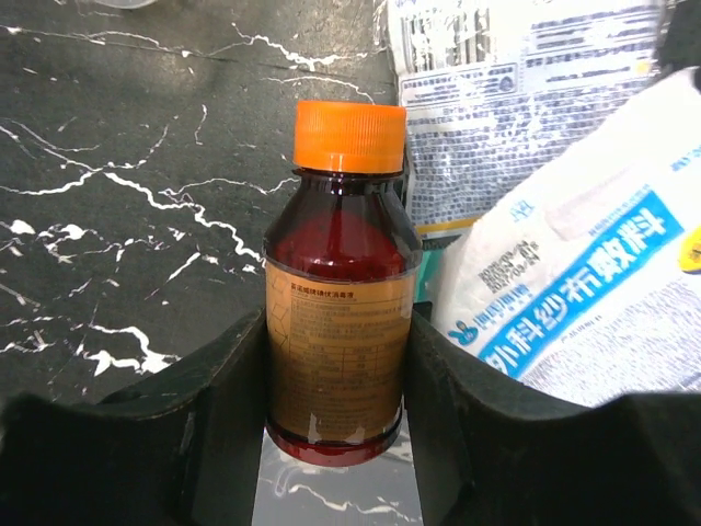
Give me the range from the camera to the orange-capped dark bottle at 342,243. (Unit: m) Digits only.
0.102

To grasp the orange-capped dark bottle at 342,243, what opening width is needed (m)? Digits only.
0.039

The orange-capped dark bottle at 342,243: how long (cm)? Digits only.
9.5

